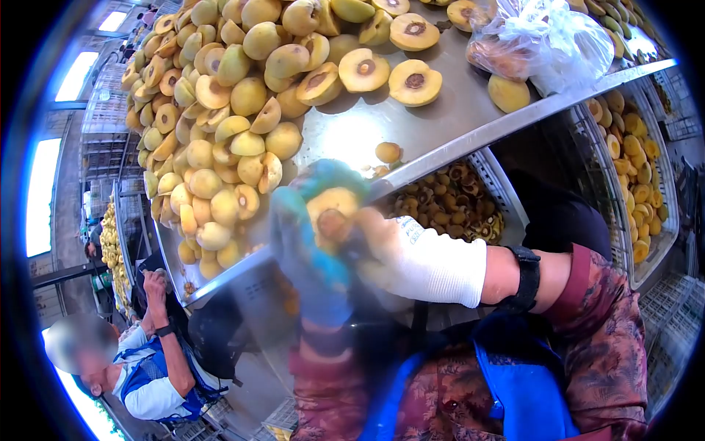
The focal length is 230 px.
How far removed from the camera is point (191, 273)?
50.0 centimetres

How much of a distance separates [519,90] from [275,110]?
0.337 meters

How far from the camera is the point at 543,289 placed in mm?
147

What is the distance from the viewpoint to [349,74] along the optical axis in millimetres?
244

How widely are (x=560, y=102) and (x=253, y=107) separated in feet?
1.427

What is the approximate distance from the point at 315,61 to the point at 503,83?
249 mm

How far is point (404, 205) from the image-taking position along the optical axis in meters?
0.536

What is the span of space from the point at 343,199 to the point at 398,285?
0.088 metres

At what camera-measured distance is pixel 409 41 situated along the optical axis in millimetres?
222

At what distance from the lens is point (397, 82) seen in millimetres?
233

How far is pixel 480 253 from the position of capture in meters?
0.173

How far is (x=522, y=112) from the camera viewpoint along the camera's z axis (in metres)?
0.190

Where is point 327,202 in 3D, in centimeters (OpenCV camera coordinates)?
(-3.8, -1.9, 18.8)

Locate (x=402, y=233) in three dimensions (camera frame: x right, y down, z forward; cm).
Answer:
(2.4, 0.7, 18.2)

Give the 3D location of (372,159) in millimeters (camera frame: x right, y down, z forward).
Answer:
(0, -87, 292)

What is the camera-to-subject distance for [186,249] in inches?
17.90

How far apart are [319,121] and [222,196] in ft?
0.666

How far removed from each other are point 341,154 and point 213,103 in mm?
237
